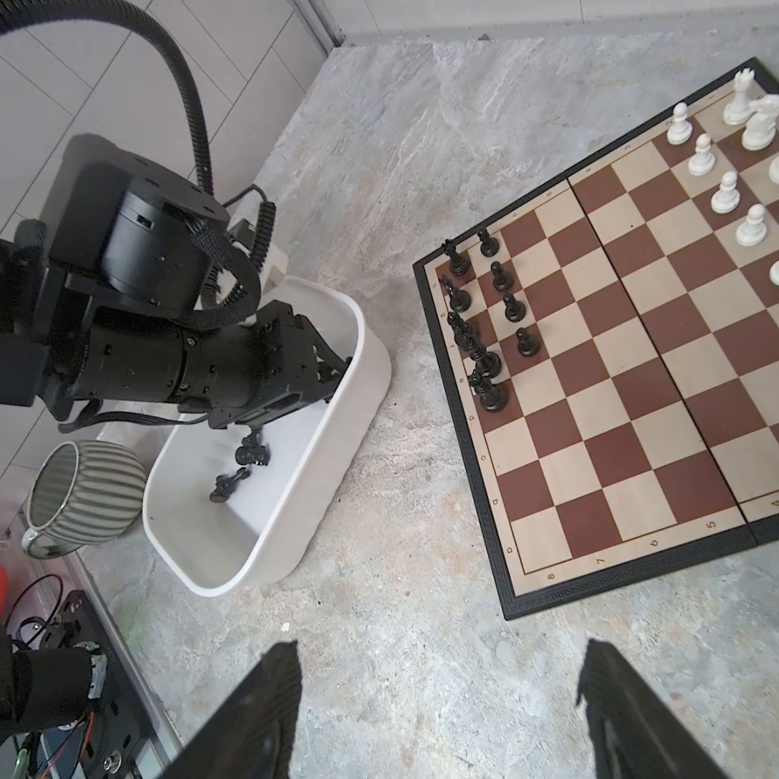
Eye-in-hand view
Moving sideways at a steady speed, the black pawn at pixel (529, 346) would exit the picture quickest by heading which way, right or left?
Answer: Right
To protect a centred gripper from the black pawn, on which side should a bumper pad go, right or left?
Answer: Right
